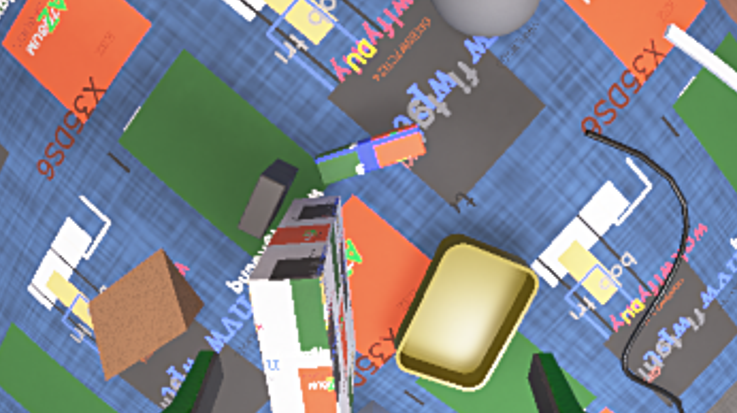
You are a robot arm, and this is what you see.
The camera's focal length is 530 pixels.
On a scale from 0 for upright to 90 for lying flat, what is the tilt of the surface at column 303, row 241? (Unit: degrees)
0
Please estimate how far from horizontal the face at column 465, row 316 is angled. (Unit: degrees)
0
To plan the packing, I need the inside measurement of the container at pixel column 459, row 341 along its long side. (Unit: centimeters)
9.4
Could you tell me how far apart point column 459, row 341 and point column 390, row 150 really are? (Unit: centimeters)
14.8
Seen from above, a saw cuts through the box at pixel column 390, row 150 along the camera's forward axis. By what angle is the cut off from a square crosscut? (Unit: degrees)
18
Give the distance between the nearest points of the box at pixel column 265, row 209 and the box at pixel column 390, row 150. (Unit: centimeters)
1.4
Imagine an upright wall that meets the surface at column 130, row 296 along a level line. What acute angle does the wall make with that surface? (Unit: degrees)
51
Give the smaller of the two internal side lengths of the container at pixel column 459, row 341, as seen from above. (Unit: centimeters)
6.4
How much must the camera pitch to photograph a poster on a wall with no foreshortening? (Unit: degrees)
76
